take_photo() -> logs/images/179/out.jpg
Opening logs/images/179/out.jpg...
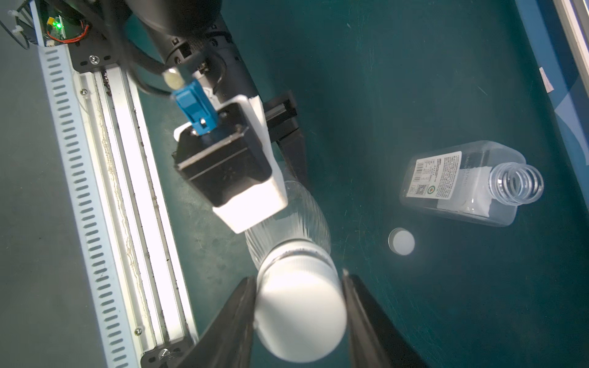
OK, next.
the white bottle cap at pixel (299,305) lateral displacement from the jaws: left: 0.003 meters
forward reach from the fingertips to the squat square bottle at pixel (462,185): 0.146 meters
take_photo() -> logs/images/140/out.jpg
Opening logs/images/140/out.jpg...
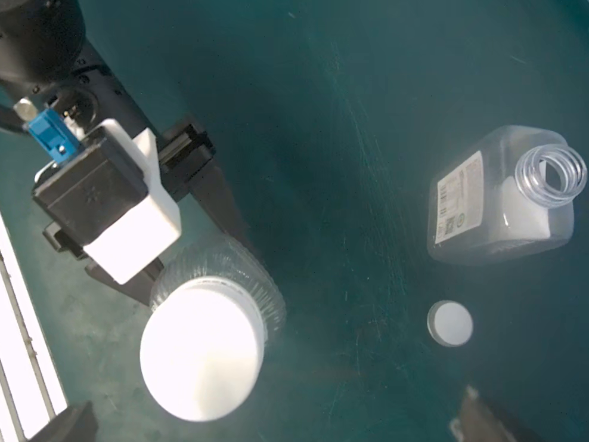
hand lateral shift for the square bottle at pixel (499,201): right: 0.157 meters
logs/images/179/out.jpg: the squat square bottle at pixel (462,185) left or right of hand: right
